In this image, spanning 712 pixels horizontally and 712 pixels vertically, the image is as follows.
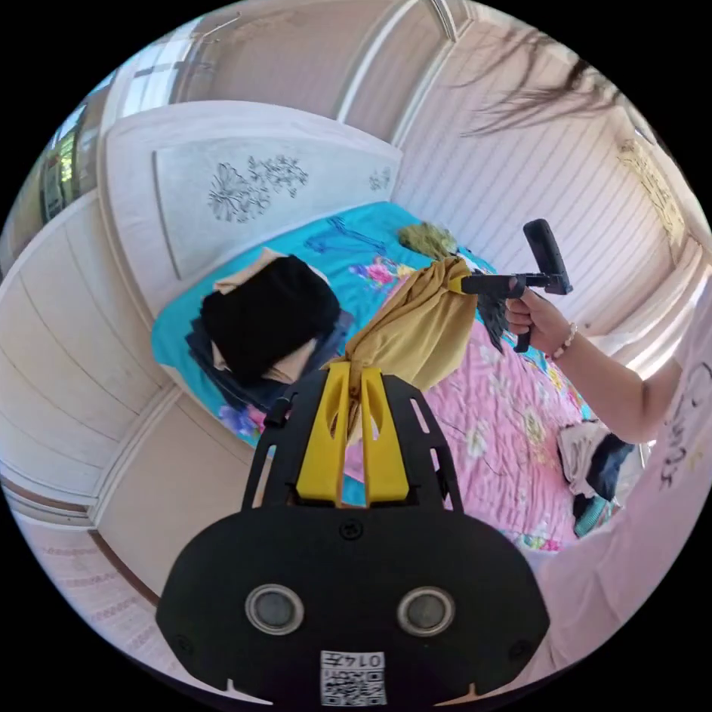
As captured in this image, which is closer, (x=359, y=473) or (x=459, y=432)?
(x=359, y=473)

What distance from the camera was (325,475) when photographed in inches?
2.50

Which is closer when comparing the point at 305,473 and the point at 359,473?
the point at 305,473

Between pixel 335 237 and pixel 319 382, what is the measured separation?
103.5 cm

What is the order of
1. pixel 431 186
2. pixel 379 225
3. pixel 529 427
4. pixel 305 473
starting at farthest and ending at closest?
1. pixel 431 186
2. pixel 379 225
3. pixel 529 427
4. pixel 305 473

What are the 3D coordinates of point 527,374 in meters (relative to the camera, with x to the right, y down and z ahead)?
(0.903, 0.089, 0.898)

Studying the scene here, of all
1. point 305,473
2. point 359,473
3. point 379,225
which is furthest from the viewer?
point 379,225

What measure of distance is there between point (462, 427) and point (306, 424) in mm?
633

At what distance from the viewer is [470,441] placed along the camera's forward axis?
1.830 feet

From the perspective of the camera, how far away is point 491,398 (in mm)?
707

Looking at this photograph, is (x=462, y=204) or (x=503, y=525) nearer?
(x=503, y=525)

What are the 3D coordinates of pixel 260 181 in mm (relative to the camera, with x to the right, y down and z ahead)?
(-313, -568, 514)

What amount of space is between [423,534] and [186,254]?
2.381ft

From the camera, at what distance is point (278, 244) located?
755 mm

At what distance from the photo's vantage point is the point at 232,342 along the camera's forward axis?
1.268 ft

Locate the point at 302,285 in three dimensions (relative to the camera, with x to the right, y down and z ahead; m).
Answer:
(-0.121, -0.158, 0.457)

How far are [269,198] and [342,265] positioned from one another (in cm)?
38.9

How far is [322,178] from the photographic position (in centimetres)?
76.8

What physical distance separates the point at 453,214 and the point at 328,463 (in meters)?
2.28

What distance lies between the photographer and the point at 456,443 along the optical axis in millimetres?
538

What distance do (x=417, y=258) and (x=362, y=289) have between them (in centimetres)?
58.9

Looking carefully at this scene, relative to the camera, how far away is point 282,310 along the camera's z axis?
42.4 cm

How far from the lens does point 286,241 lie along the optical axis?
782 mm
